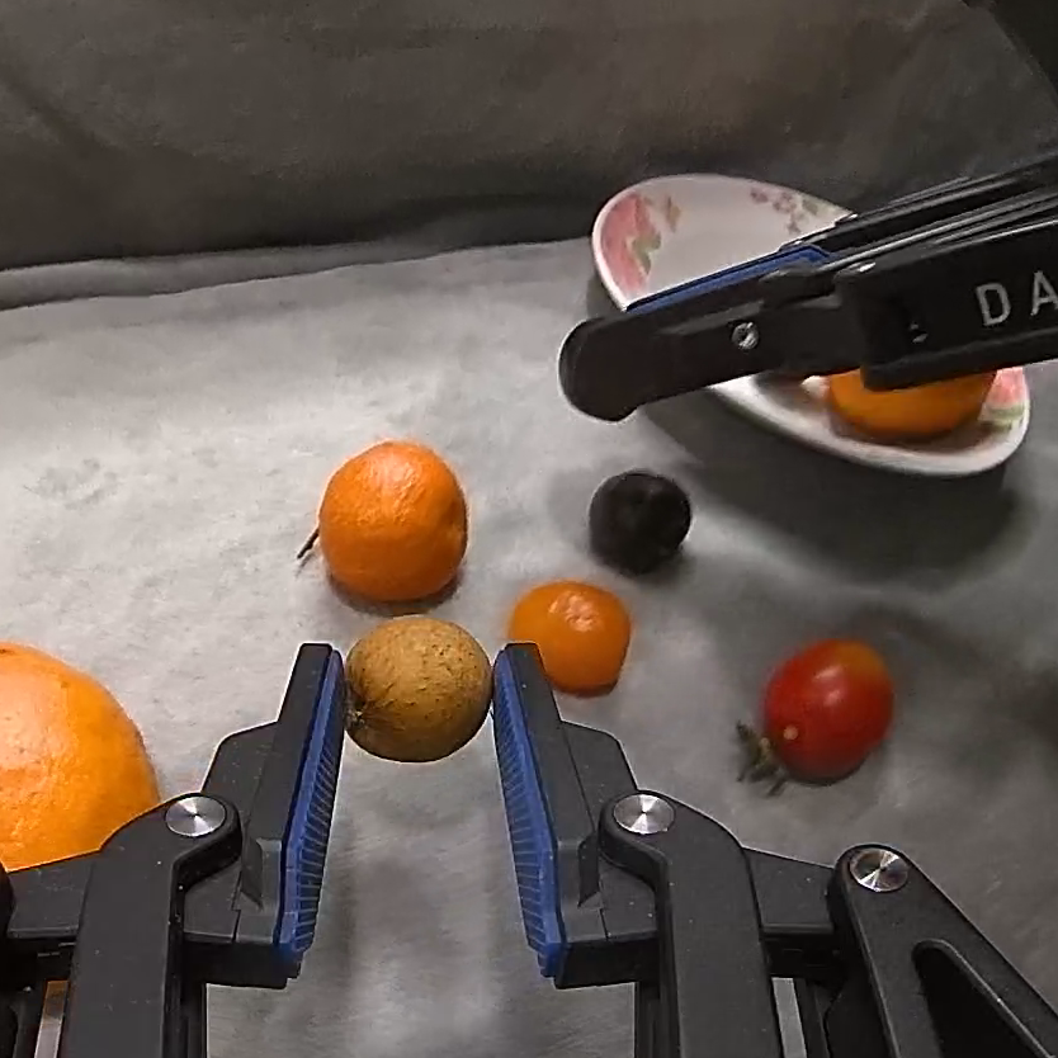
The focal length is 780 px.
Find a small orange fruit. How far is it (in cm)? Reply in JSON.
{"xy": [571, 634], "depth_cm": 16.6}
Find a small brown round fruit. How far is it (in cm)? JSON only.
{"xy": [416, 703], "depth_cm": 11.6}
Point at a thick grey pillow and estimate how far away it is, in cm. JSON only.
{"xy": [179, 43], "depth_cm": 21.9}
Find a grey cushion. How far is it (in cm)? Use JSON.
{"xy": [52, 487], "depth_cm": 20.5}
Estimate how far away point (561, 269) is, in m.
0.300
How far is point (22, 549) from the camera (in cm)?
18.9
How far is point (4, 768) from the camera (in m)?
0.103
